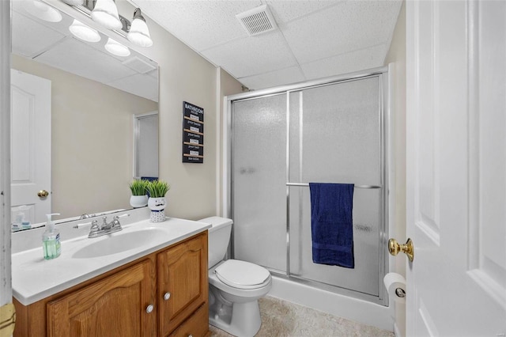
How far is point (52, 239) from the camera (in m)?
0.941
